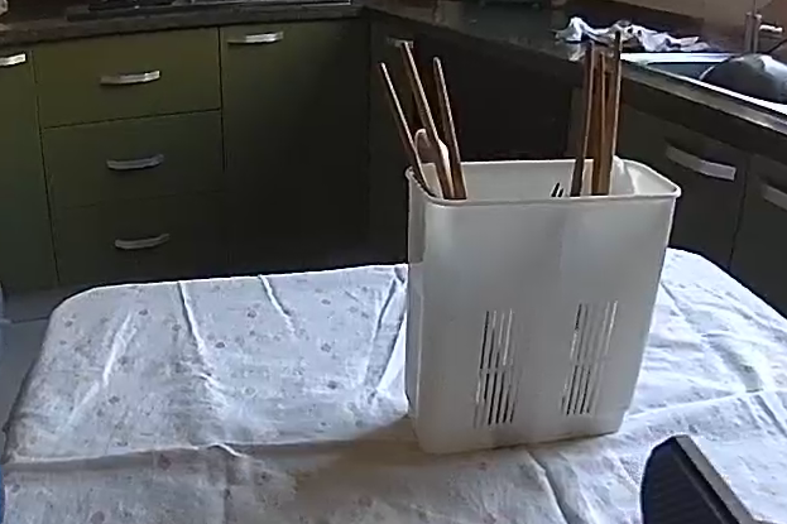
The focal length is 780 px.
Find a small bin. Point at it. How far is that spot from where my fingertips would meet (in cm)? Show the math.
Where the fingertips would meet: pixel (319, 434), depth ≈ 13.1 cm
Small bin: pixel (533, 289), depth ≈ 39.1 cm
Forward = object depth - fingertip depth = 39.1 - 13.1 = 26.0 cm
Right of the fingertips ≈ 11.0 cm
Down from the fingertips ≈ -0.5 cm
Straight-line distance = √(forward² + right² + down²) = √(26.0² + 11.0² + (-0.5)²) = 28.2 cm
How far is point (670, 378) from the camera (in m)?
0.490
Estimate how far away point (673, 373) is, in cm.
49.9
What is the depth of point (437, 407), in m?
0.417
